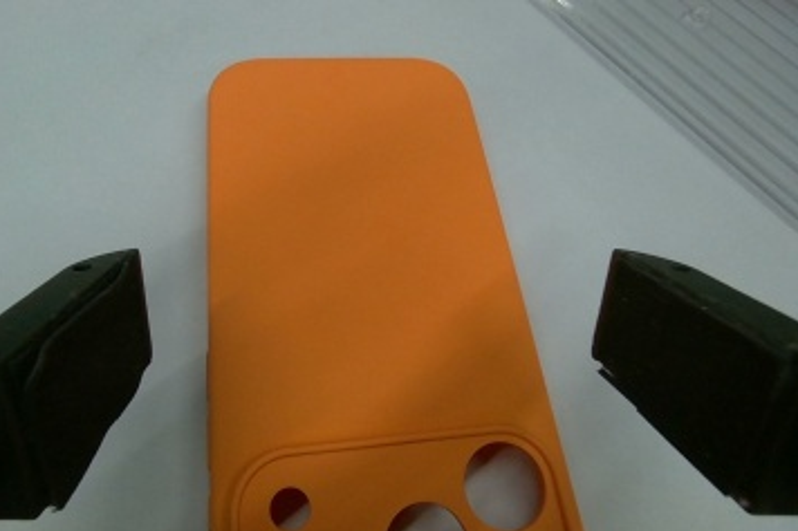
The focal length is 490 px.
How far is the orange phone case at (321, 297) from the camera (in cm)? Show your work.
Real size ≈ 7.4 cm
Opposite edges: (209, 297), (521, 297)
Size in pixels = 521 - 209 = 312 px
Distance from the camera = focal length * real size / size in pixels = 490 * 7.4 / 312 = 11.6 cm
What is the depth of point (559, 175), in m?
0.149
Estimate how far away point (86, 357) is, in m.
0.069
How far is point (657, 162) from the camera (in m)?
0.155
